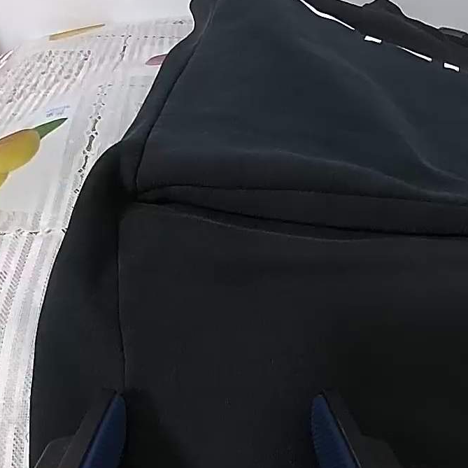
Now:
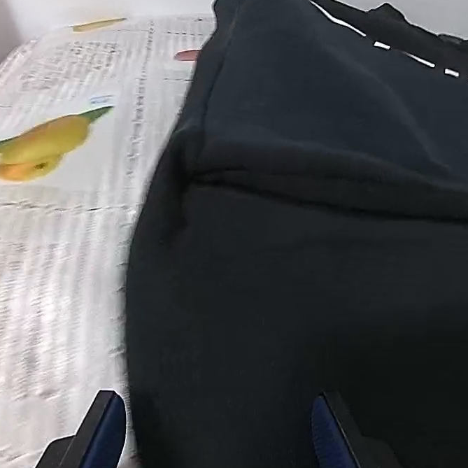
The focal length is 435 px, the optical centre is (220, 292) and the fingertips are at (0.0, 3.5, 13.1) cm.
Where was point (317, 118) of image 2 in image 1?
[285, 121]
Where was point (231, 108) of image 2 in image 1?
[186, 115]
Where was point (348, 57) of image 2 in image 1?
[332, 53]
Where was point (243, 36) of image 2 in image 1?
[212, 35]
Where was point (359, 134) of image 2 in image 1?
[336, 138]
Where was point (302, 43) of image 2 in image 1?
[278, 41]
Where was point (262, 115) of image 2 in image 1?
[222, 121]
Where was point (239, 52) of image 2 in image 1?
[205, 53]
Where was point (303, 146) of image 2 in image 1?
[262, 155]
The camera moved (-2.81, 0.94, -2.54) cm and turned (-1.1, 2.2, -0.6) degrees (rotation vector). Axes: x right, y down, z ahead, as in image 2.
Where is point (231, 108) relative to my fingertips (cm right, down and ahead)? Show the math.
In image 1: (186, 115)
Lens distortion: noticeable, but triangulation still works here
Without the rotation = (186, 115) rotated by (1.1, -2.2, 0.6) degrees = (171, 104)
Parallax in x = 171 - 231 = -60 px
Pixels from centre = 171 - 220 = -49 px
Depth = (focal length * move right - pixels from centre * move ahead) / parallax = (435 * (-2.81) - (-49) * (-2.54)) / (-60) = (-1222.35 - 124.46) / (-60) = -1346.81 / (-60) = 22.4 cm
Right of the camera ~ 0.6 cm
Down from the camera ~ -10.1 cm
From the fingertips = (right, down, depth) - fingertips = (0.6, -10.1, 22.4) - (0.0, 3.5, 13.1) = (0.6, -13.6, 9.3) cm
Would the fingertips close on that exact spot? no
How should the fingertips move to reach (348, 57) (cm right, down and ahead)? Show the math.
In image 1: (332, 53)
Lens distortion: too large to triangulate
Depth by eye ~ 26.4 cm
Right of the camera ~ 9.0 cm
Down from the camera ~ -16.6 cm
From the fingertips = (right, down, depth) - fingertips = (9.0, -16.6, 26.4) - (0.0, 3.5, 13.1) = (9.0, -20.1, 13.3) cm
Would the fingertips close on that exact spot? no
